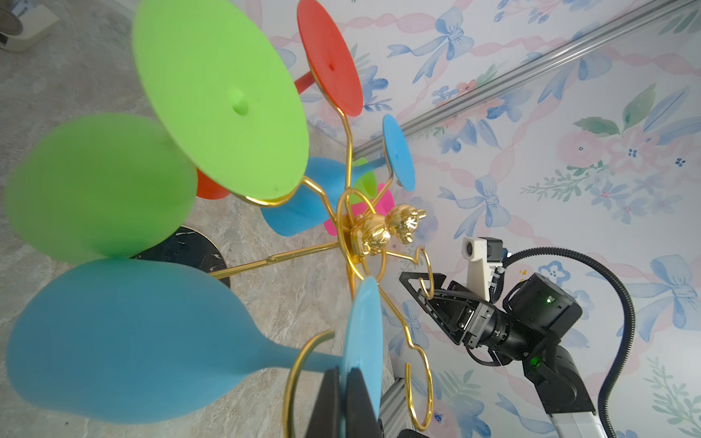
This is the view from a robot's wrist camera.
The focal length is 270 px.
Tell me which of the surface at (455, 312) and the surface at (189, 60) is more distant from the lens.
the surface at (455, 312)

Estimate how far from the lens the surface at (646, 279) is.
23.9 inches

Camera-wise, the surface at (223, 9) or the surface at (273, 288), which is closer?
the surface at (223, 9)

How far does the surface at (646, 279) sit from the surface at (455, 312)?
21.8 inches

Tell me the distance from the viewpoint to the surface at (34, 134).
10.6 inches

